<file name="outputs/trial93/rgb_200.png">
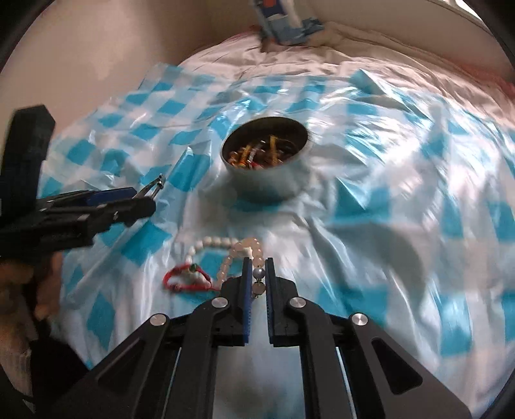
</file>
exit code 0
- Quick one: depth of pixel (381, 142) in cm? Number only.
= 21.7
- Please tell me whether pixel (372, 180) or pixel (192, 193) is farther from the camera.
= pixel (192, 193)
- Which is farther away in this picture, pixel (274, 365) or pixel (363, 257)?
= pixel (363, 257)
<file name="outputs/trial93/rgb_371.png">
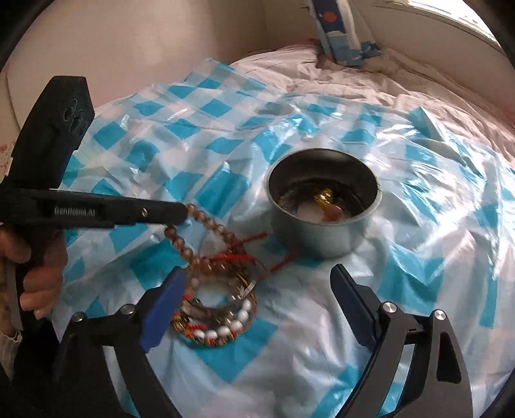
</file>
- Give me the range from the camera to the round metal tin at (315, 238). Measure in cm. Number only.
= 14.3
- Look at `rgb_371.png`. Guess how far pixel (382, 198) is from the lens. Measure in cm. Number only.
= 18.4
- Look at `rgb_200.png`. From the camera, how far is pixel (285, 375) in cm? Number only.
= 9.4
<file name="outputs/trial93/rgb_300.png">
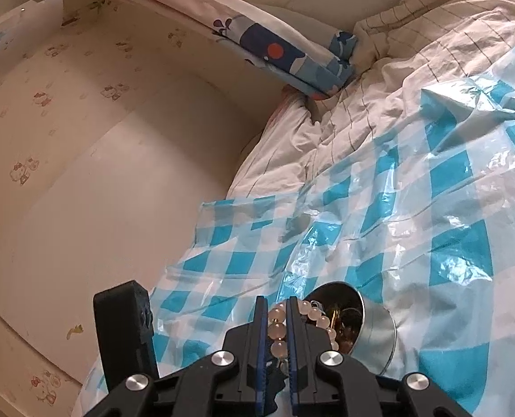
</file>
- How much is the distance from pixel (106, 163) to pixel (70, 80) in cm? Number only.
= 53.8
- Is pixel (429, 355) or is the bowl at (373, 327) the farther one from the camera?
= bowl at (373, 327)
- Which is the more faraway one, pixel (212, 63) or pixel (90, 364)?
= pixel (212, 63)
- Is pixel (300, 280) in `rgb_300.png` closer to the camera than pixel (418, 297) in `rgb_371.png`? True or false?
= false
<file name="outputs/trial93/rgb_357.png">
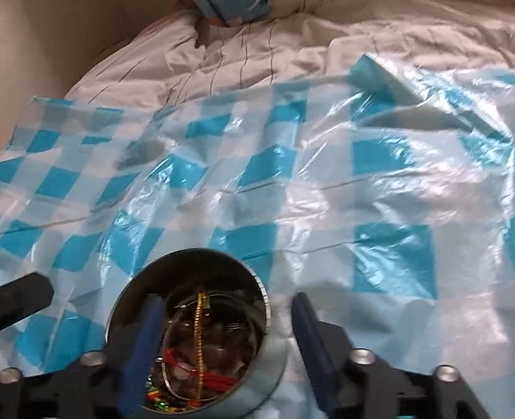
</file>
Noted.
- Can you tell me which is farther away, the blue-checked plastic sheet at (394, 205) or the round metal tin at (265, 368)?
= blue-checked plastic sheet
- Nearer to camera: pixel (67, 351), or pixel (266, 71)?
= pixel (67, 351)
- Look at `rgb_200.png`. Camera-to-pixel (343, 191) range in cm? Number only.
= 18.4
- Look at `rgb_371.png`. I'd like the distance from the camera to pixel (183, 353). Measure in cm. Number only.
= 11.3
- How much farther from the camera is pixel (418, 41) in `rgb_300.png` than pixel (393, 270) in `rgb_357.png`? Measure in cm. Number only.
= 37.9
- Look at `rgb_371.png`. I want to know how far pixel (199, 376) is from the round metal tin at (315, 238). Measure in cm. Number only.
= 13.3
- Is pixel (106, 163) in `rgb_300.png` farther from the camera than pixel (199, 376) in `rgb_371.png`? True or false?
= true
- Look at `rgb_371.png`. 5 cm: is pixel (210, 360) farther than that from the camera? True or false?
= true
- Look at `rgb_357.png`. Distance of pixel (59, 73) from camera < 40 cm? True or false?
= false
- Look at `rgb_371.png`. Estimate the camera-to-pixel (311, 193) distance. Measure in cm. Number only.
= 19.9
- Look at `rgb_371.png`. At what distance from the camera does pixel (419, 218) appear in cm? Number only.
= 15.5
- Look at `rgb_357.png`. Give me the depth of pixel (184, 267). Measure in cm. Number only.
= 17.6
